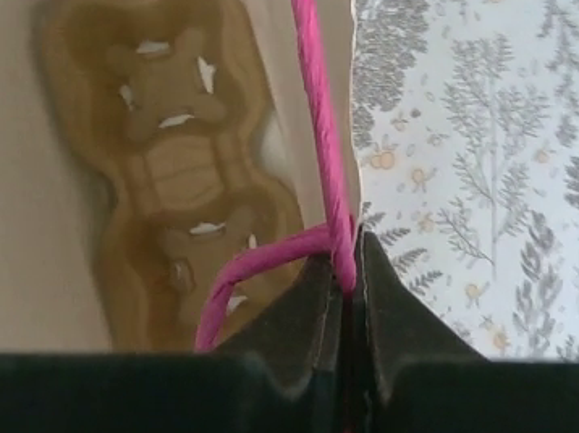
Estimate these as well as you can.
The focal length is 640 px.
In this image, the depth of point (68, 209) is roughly 31.5cm.
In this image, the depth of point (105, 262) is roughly 31.9cm.
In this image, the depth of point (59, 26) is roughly 30.4cm.
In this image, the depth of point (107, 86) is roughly 31.4cm.
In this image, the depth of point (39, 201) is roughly 29.9cm.
